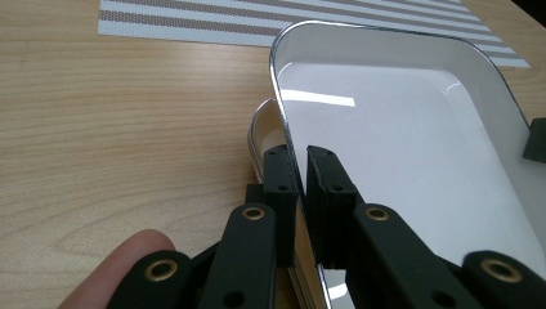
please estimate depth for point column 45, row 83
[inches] That's 6 in.
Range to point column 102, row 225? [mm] I'd estimate 111 mm.
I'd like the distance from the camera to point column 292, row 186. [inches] About 3 in from the camera.
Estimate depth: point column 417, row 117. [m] That's 0.17 m.
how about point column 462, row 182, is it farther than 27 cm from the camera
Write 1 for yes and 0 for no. 0
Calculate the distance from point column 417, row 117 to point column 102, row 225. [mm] ~172 mm
